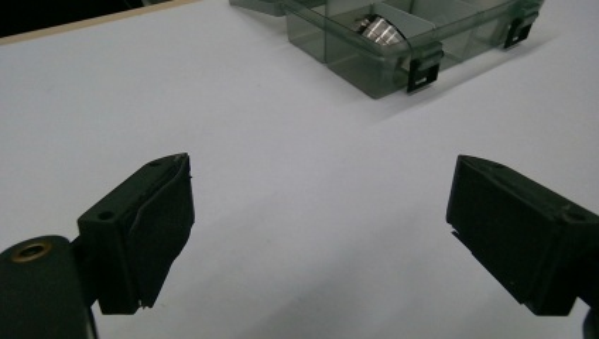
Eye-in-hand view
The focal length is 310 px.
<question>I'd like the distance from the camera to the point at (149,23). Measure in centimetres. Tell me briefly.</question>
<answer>Roughly 34cm from the viewpoint.</answer>
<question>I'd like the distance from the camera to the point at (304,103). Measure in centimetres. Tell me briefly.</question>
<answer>Roughly 22cm from the viewpoint.</answer>
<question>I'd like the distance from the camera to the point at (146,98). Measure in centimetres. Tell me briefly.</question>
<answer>Roughly 23cm from the viewpoint.</answer>
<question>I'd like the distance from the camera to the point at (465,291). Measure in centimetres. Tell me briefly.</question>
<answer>Roughly 13cm from the viewpoint.</answer>
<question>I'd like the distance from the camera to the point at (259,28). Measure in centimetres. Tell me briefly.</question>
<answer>Roughly 32cm from the viewpoint.</answer>
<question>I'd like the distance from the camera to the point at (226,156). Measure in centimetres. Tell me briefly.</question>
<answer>Roughly 19cm from the viewpoint.</answer>
